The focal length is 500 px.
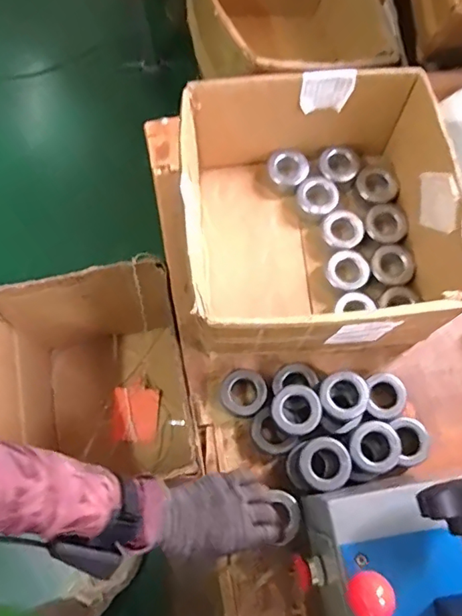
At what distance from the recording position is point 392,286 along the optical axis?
686 mm

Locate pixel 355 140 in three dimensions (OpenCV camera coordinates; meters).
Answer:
(0.184, -0.247, 0.736)

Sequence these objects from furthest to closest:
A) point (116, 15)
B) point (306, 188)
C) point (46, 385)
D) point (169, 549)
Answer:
point (116, 15) > point (46, 385) > point (306, 188) > point (169, 549)

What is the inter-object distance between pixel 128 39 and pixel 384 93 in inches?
51.03

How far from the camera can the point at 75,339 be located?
1.005 metres

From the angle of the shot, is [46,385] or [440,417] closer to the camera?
[440,417]

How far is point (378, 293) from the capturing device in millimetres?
689

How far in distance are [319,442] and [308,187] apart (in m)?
0.365

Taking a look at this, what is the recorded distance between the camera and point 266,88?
651mm

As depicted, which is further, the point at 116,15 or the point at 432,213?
the point at 116,15

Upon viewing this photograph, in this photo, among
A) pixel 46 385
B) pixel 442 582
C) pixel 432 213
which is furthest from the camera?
pixel 46 385

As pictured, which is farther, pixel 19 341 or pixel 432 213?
pixel 19 341

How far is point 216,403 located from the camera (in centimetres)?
68.6

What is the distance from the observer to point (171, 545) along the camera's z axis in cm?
50.1

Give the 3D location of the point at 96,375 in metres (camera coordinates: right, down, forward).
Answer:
(-0.272, 0.135, 1.016)

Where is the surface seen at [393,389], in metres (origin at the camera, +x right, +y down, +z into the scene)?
(0.215, 0.108, 0.664)

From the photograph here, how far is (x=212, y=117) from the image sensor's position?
0.683 meters

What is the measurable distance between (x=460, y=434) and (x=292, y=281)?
307mm

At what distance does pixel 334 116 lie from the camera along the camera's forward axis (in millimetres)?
690

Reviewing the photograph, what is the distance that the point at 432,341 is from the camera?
0.724 metres

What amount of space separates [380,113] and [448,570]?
0.548 metres

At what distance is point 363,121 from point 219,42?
1.122ft

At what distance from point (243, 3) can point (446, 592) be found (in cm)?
111.3
